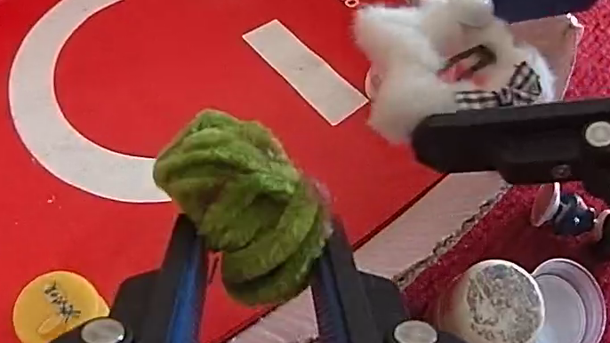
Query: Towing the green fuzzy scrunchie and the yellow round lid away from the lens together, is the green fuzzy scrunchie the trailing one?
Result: Yes
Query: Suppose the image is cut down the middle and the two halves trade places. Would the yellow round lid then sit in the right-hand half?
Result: Yes
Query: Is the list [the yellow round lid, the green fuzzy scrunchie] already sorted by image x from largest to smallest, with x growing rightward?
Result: No
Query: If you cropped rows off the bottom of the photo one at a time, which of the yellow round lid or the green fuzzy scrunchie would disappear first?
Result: The yellow round lid
